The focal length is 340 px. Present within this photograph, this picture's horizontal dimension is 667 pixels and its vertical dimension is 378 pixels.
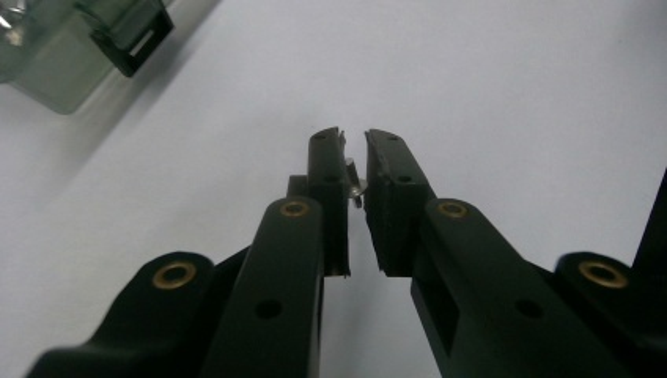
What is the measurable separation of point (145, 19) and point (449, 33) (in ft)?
0.42

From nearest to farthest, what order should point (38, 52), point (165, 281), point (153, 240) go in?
point (165, 281) → point (38, 52) → point (153, 240)

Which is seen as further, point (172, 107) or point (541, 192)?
point (541, 192)

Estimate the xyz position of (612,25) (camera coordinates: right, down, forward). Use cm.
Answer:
(14.9, -8.6, 17.9)

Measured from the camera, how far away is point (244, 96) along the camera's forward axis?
136mm

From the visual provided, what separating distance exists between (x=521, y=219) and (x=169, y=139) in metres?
0.15

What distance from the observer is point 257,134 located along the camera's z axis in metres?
0.13

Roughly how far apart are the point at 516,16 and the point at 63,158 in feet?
0.68

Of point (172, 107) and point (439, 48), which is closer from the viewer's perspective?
point (172, 107)

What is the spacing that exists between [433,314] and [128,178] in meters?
0.11

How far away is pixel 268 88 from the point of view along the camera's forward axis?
0.453 feet

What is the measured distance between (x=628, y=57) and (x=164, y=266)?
0.23 m

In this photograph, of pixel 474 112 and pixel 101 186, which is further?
pixel 474 112

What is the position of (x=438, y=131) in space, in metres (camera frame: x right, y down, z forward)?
(0.046, -0.025, 0.148)

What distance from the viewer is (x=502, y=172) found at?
0.492 feet

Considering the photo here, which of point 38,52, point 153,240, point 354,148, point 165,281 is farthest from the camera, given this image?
point 354,148

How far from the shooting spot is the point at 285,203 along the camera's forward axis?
0.08m

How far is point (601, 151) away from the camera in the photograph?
0.532ft

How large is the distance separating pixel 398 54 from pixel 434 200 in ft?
0.31

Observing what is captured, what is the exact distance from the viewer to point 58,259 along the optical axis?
113 mm

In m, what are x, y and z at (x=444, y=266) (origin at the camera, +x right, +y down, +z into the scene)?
(0.022, 0.016, 0.067)

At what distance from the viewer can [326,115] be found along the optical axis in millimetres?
140

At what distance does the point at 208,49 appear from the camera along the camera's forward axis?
137 millimetres
